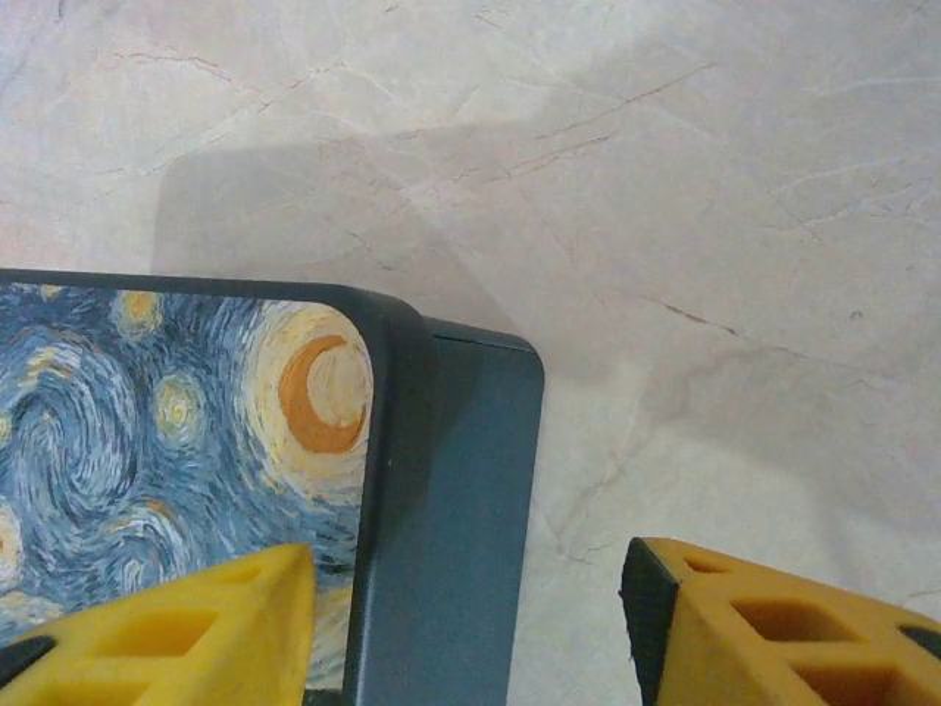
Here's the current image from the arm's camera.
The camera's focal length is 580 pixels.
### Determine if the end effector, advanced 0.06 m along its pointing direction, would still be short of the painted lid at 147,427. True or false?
false

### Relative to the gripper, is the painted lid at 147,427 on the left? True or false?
true

